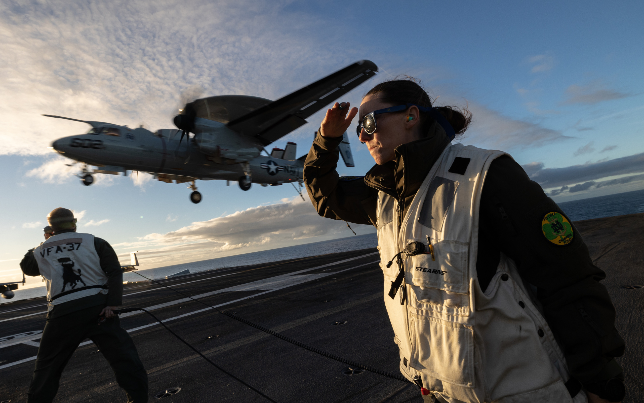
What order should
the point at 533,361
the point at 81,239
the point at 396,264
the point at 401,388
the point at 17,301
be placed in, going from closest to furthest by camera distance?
the point at 533,361
the point at 396,264
the point at 401,388
the point at 81,239
the point at 17,301

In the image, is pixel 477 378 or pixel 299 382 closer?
pixel 477 378

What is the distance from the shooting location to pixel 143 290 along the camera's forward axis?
556 inches

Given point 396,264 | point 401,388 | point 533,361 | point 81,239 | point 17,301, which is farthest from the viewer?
point 17,301

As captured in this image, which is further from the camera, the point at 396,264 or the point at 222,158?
the point at 222,158

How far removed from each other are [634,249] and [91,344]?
13.5 metres

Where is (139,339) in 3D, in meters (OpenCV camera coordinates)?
(-3.47, 2.62, 5.56)

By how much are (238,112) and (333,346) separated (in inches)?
611

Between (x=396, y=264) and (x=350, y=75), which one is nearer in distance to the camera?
(x=396, y=264)

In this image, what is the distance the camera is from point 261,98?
16469 mm

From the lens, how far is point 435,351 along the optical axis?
1219mm

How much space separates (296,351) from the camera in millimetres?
4156

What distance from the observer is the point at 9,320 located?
9.38 metres

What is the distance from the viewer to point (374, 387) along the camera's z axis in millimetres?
3012

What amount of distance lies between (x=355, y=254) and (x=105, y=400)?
16161 millimetres

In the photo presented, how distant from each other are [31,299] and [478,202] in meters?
22.5

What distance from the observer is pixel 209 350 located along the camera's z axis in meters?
4.56

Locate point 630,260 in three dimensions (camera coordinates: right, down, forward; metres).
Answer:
(7.43, 1.42, 7.02)

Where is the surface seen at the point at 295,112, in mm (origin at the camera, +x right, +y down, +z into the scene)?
(-1560, -5197, 17156)

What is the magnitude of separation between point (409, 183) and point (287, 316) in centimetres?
546

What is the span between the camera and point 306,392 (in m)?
3.10

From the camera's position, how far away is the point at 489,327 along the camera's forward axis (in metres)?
1.15

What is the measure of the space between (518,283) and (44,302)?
1958 cm
